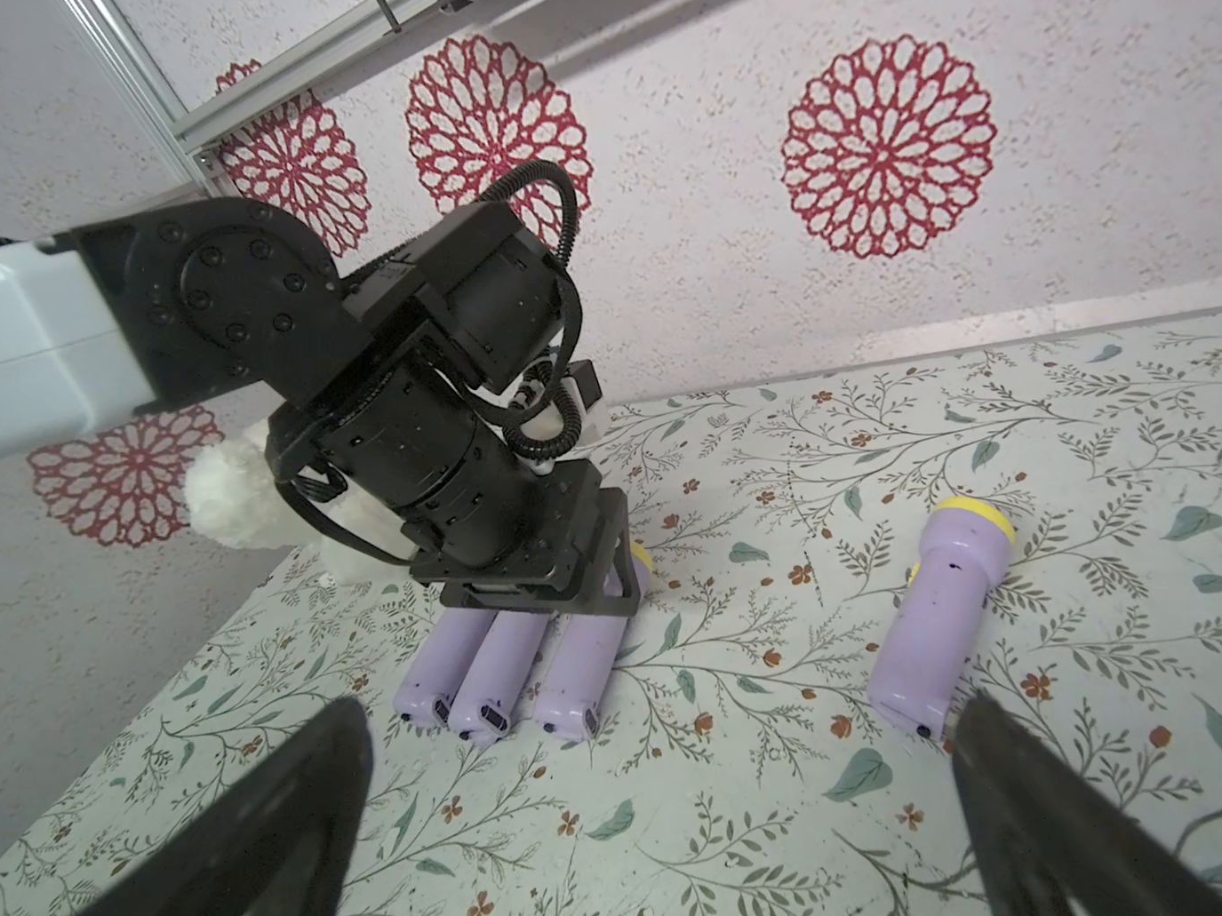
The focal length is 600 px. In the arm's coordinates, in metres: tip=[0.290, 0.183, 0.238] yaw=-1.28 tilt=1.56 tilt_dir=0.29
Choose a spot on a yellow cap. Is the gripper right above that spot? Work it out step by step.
Yellow cap: pixel (958, 502)
Spot straight below the gripper: below the image
Gap right in the image: about 0.109 m
Gap up in the image: about 0.220 m
Image right, in the arm's axes = (cos(yaw), sin(yaw)) = (cos(-1.28), sin(-1.28)) = (0.287, -0.958)
Image up, in the arm's axes = (-sin(yaw), cos(yaw)) = (0.958, 0.287)
Move = gap right * image right + gap up * image up = 0.109 * (0.287, -0.958) + 0.220 * (0.958, 0.287) = (0.242, -0.041) m
New position = tip + move = (0.290, 0.183) + (0.242, -0.041) = (0.532, 0.142) m
Length of the move = sqrt(0.242^2 + (-0.041)^2) = 0.245 m
Lined up (within 0.02 m)? 0.245 >= 0.02, so no
